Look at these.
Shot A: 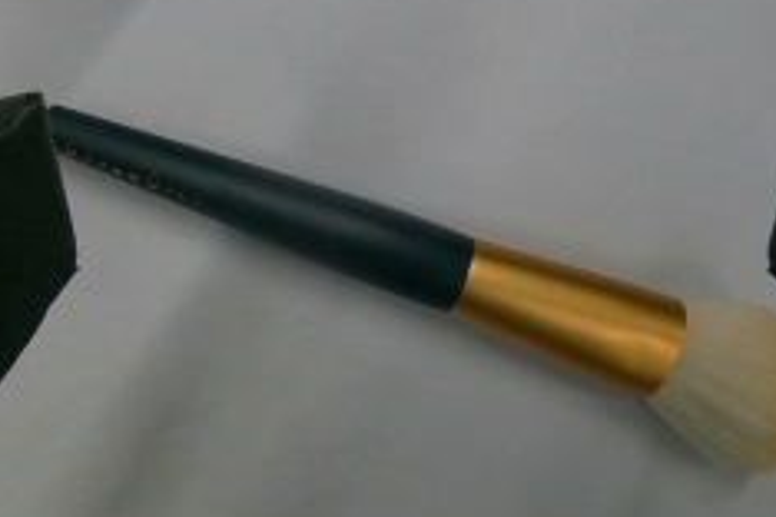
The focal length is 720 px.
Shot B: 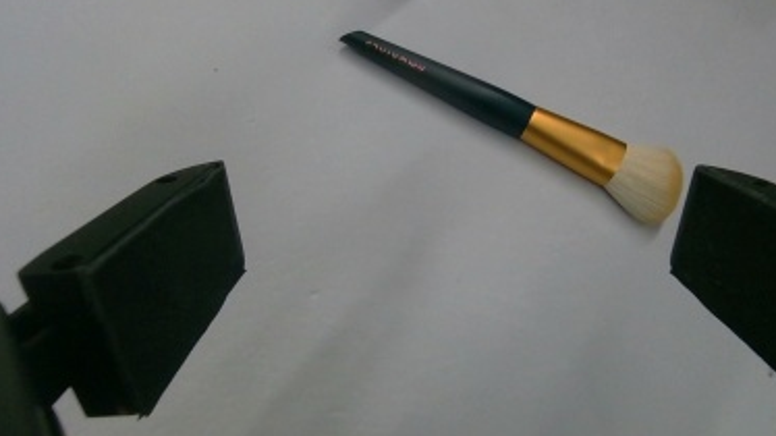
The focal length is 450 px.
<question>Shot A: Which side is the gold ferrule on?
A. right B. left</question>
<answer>A</answer>
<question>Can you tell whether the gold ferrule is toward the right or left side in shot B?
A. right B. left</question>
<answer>A</answer>
